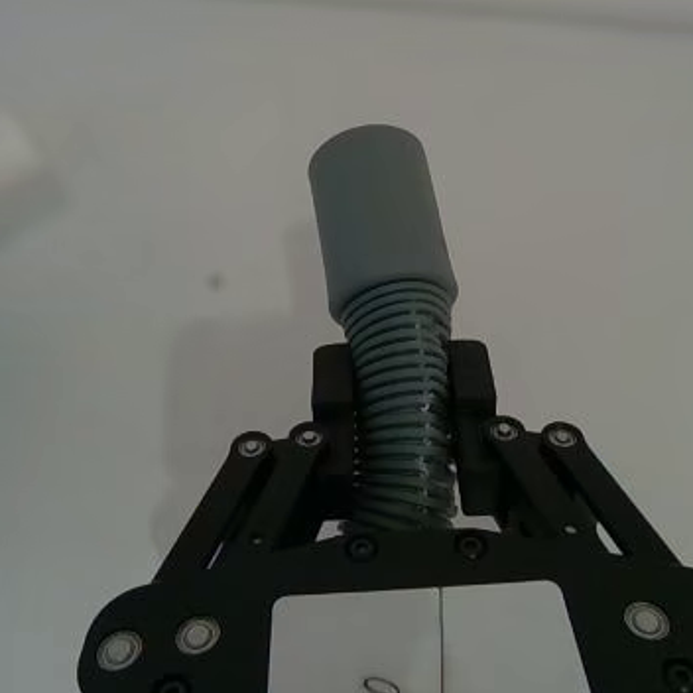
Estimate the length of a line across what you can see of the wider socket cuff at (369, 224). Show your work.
Real size ≈ 2.7 cm
Opposite edges: (319, 232), (438, 214)
Apparent size = √((438 - 319)² + (232 - 214)²) = 120 px
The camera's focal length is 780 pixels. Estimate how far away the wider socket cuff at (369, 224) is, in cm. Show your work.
Depth = focal length · real size / apparent size = 780 · 2.7 / 120 = 17.6 cm
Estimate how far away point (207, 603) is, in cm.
11.0
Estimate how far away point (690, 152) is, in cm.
23.7
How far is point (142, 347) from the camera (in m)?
0.205
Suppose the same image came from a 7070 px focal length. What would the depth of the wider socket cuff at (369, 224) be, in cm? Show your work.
Depth = focal length · real size / apparent size = 7070 · 2.7 / 120 = 159.1 cm
